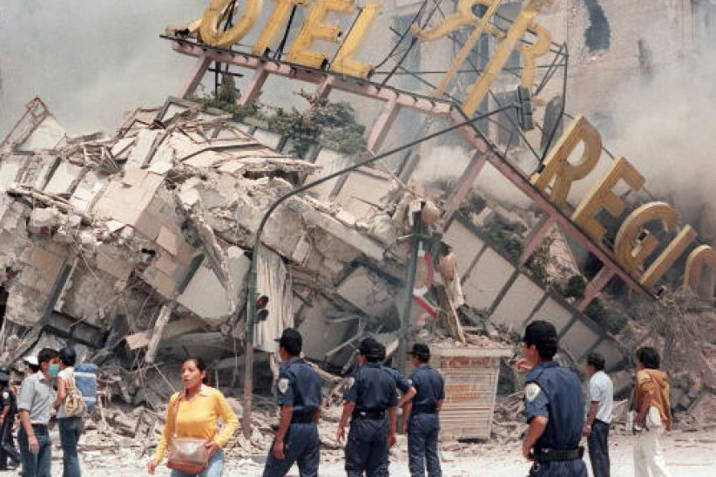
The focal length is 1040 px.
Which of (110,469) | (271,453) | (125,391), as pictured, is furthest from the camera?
(125,391)

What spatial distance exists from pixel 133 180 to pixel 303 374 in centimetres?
1114

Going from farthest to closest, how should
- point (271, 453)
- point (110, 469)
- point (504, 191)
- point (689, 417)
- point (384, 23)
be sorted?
point (384, 23)
point (504, 191)
point (689, 417)
point (110, 469)
point (271, 453)

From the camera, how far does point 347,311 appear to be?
20.4m

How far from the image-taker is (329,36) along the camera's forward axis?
25.7 meters

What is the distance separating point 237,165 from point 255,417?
4888mm

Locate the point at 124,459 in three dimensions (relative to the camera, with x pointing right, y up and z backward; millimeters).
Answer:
(-3345, -3165, -14859)

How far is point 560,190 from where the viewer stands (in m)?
24.2

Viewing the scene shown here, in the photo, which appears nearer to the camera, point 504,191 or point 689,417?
point 689,417

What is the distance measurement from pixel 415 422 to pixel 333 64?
1535cm

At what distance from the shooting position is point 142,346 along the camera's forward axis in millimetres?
18110

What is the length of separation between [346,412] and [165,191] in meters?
9.94

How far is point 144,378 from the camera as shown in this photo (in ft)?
59.4

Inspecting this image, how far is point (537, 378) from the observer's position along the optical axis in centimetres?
608

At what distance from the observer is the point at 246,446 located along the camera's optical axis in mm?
15843

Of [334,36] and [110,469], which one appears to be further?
[334,36]

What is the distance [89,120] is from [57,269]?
20185 mm

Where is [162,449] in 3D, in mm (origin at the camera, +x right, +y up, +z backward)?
(-1394, -1503, -7401)

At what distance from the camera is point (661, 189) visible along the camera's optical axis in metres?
31.2

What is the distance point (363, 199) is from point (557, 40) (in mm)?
18395

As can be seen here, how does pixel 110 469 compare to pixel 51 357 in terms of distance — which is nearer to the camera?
pixel 51 357

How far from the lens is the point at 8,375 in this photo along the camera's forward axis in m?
13.7

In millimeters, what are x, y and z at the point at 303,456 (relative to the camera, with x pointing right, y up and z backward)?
(-441, -1763, -8382)
